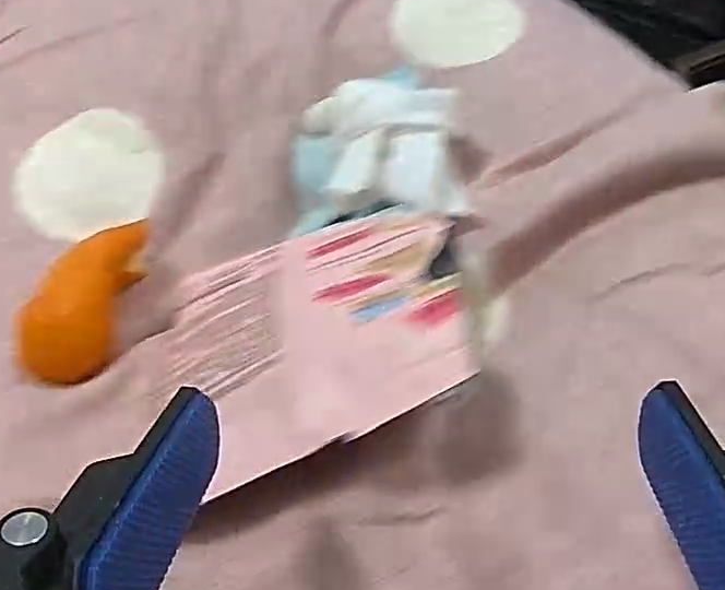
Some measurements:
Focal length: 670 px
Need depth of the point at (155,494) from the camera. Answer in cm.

9.5 cm.

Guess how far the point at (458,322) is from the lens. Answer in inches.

6.0 in.

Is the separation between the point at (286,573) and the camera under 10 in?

Yes.

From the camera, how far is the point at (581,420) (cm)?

16.3 cm.

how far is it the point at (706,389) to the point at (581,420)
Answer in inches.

1.4 in.

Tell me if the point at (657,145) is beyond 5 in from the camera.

Yes.

